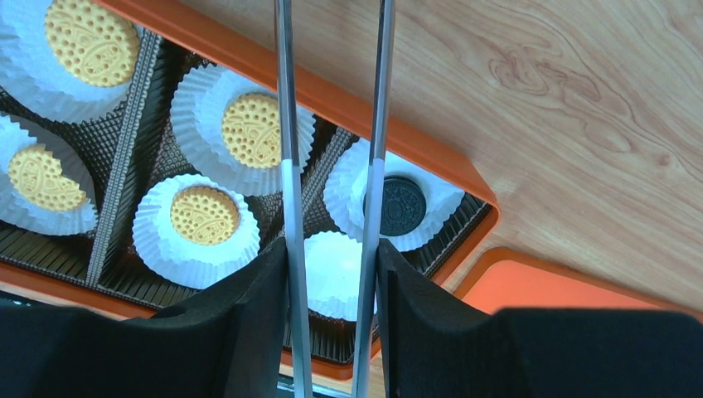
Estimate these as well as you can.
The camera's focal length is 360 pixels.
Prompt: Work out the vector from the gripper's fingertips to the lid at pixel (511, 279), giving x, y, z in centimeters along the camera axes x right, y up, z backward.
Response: (15.0, -5.4, -16.5)

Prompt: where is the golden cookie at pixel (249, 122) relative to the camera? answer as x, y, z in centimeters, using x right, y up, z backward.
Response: (-6.1, 4.7, -22.2)

